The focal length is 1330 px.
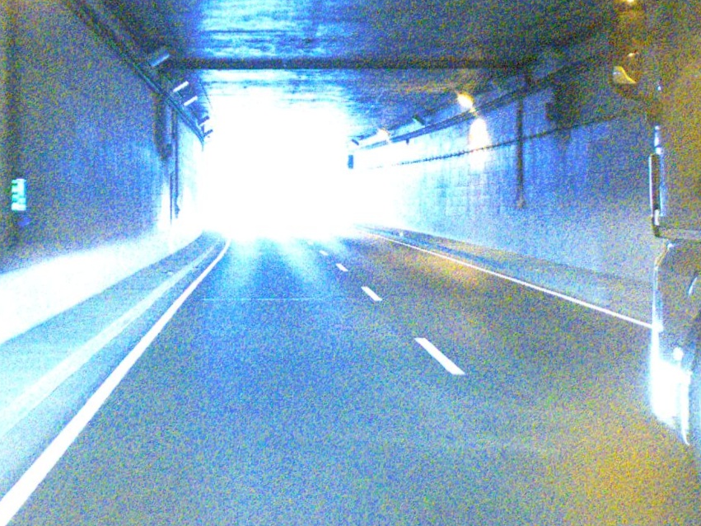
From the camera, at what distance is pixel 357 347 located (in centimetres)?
1426

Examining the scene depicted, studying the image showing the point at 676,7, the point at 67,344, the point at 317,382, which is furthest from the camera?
the point at 67,344

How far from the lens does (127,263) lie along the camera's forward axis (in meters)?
24.0

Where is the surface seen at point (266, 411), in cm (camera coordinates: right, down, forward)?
(-62, 105, 985)

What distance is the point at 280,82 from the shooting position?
36.9m

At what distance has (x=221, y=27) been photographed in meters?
25.0

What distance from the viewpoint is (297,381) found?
1167 centimetres

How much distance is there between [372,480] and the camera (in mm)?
7542

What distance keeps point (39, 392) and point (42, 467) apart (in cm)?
252

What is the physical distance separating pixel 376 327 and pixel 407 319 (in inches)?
49.6

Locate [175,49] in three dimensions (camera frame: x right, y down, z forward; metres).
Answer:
(-3.77, -4.36, 28.23)

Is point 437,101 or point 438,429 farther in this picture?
point 437,101

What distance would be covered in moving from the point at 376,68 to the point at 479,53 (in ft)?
10.8

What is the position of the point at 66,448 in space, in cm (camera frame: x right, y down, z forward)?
(-178, 110, 828)

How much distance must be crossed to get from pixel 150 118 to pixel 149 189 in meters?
1.48

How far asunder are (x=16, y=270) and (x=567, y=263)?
55.8ft

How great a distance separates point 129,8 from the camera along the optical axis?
73.0 feet

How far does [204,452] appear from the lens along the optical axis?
838cm

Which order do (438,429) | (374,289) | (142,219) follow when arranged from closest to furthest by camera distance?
(438,429), (374,289), (142,219)

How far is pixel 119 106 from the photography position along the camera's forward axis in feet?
75.4

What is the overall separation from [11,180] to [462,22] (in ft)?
43.0

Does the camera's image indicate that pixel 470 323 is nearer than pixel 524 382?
No

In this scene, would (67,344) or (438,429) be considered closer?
(438,429)
